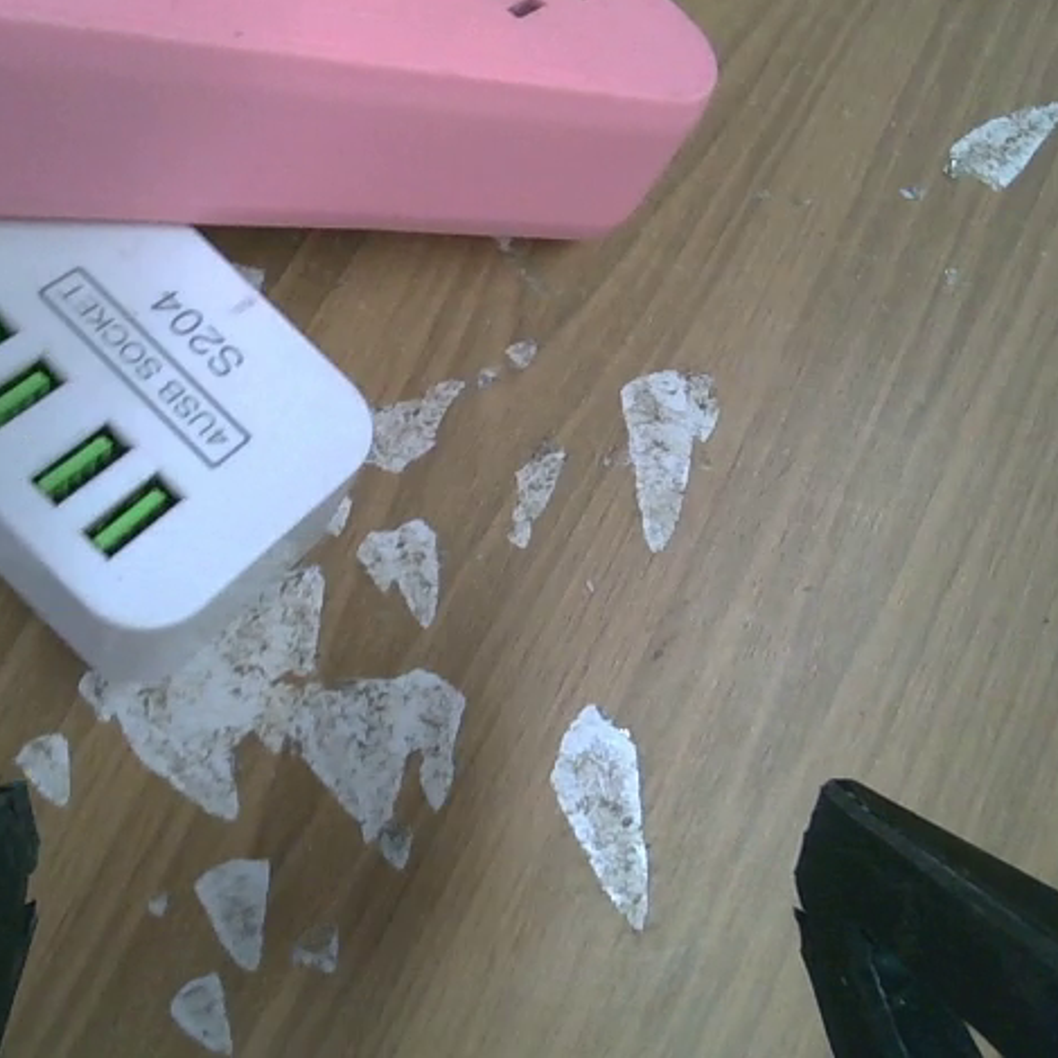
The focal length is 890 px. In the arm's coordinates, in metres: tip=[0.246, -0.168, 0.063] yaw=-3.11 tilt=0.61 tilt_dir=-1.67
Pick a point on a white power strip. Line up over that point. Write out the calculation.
White power strip: pixel (127, 431)
Spot straight below the gripper: (385, 782)
Offset right in the image ≈ -0.035 m
Offset up in the image ≈ 0.050 m
Image right, in the arm's axes = (cos(yaw), sin(yaw)) = (cos(-3.11), sin(-3.11)) = (-1.000, -0.032)
Image up, in the arm's axes = (-sin(yaw), cos(yaw)) = (0.032, -1.000)
Move = offset right × image right + offset up × image up = -0.035 × (-1.000, -0.032) + 0.050 × (0.032, -1.000) = (0.037, -0.049) m
Target = tip + move = (0.246, -0.168) + (0.037, -0.049) = (0.283, -0.217) m
Length of the move = √(0.037² + (-0.049)²) = 0.061 m
Lined up already (within 0.02 m)? 0.061 ≥ 0.02, so no
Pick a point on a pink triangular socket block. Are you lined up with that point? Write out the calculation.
Pink triangular socket block: pixel (468, 104)
Spot straight below the gripper: (385, 782)
Offset right in the image ≈ 0.010 m
Offset up in the image ≈ 0.095 m
Image right, in the arm's axes = (cos(yaw), sin(yaw)) = (cos(-3.11), sin(-3.11)) = (-1.000, -0.032)
Image up, in the arm's axes = (-sin(yaw), cos(yaw)) = (0.032, -1.000)
Move = offset right × image right + offset up × image up = 0.010 × (-1.000, -0.032) + 0.095 × (0.032, -1.000) = (-0.007, -0.095) m
Target = tip + move = (0.246, -0.168) + (-0.007, -0.095) = (0.239, -0.263) m
Length of the move = √((-0.007)² + (-0.095)²) = 0.095 m
Lined up (within 0.02 m)? 0.095 ≥ 0.02, so no
